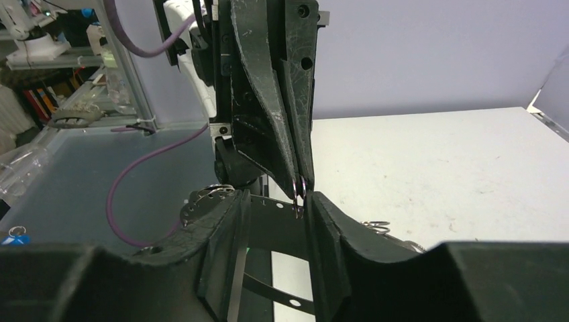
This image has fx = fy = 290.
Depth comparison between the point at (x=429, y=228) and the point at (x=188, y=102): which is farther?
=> The point at (x=188, y=102).
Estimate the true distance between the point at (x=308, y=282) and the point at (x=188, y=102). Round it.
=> 52 centimeters.
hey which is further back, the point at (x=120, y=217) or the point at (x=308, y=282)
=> The point at (x=120, y=217).
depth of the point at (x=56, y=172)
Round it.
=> 64 centimeters.
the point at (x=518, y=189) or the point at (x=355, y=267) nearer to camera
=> The point at (x=355, y=267).
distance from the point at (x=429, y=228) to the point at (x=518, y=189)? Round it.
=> 22 centimeters.
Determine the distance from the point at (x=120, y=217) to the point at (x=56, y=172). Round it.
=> 24 centimeters.
